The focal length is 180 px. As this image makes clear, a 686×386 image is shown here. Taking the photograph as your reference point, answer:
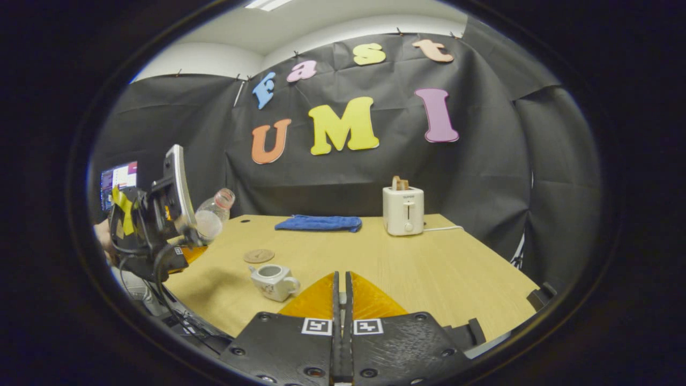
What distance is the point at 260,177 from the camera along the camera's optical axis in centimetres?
96.6

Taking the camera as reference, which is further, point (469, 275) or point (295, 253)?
point (295, 253)

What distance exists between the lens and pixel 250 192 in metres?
1.013

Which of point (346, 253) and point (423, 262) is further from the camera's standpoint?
point (346, 253)

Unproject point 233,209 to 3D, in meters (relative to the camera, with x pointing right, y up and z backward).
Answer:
(-0.833, -0.105, -1.085)

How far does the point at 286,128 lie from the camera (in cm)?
91.1

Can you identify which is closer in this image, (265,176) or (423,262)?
(423,262)

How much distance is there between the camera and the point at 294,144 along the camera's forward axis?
2.928ft

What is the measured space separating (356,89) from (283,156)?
59.0 cm

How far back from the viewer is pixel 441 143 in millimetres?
612

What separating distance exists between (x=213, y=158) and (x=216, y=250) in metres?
0.926

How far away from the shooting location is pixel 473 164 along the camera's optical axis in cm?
57.6

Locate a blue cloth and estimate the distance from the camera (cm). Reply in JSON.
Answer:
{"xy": [319, 222], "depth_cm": 70.8}

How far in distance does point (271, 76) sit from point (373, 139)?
1098mm

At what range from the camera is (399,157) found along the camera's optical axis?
0.702 m

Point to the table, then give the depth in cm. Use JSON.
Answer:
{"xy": [407, 268], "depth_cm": 33.0}

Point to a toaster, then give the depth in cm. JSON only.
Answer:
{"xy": [402, 210], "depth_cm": 51.9}

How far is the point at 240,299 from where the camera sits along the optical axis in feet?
0.715

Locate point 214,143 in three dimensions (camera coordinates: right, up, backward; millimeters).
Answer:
(-1003, 467, -966)

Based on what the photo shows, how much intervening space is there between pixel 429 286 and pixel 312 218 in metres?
0.603
